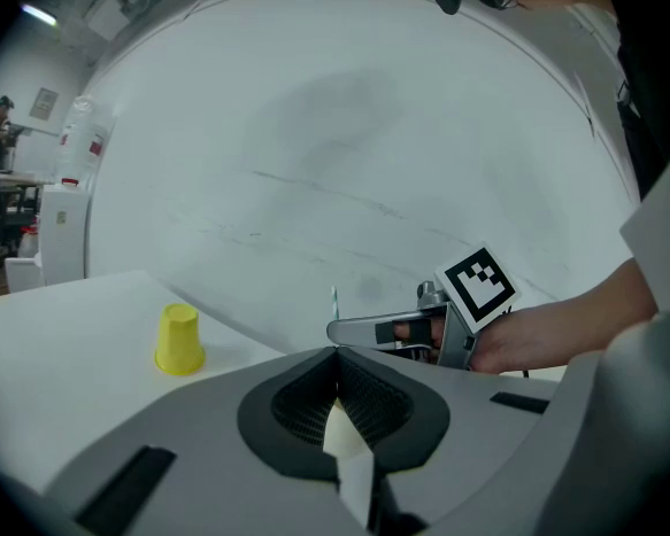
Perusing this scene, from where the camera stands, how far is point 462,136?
29.3 centimetres

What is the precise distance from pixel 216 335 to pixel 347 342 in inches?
9.64

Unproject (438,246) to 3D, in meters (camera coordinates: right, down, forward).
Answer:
(0.218, -0.045, 0.333)

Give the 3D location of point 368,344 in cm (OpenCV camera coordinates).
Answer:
(3.4, 7.8, 16.6)

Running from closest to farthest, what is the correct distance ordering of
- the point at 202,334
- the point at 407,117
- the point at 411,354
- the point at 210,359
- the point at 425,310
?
the point at 425,310
the point at 411,354
the point at 210,359
the point at 202,334
the point at 407,117

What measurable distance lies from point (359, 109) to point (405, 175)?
0.611 feet

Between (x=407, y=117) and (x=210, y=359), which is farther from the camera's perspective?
(x=407, y=117)

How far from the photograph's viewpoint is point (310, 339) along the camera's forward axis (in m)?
0.38

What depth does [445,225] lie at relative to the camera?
32.6 centimetres

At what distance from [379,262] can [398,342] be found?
8.22 inches

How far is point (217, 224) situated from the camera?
1.170 feet

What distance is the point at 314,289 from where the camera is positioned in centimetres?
36.1

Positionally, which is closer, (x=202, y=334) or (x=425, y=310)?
(x=425, y=310)

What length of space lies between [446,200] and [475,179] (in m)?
0.10

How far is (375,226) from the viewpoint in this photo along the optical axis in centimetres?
33.7

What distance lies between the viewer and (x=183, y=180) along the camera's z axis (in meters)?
0.35

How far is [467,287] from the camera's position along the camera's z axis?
12.8 cm

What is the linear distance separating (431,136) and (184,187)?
2.056ft

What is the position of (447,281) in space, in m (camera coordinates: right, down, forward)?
(0.098, 0.012, 0.135)

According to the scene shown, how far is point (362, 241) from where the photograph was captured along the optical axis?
342 millimetres

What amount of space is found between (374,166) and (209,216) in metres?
0.39

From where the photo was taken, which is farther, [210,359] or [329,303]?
[329,303]

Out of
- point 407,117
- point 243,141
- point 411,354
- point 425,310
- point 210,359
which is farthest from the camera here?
point 243,141
